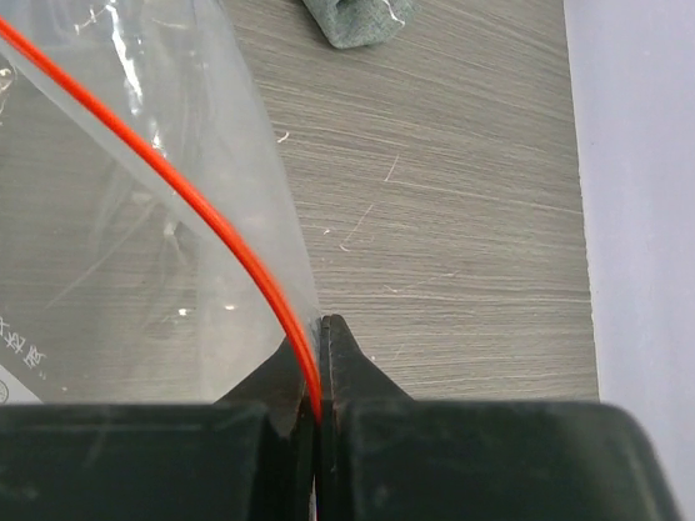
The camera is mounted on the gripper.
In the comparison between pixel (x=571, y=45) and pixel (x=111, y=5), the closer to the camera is pixel (x=111, y=5).
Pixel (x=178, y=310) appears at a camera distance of 0.282 m.
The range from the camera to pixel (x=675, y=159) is 0.485 m.
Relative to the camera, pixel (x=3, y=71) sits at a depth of 0.254 m.
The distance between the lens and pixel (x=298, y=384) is 0.091 m.
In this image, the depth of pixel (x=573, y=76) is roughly 0.534 m.
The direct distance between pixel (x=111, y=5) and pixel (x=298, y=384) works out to 0.277 m.
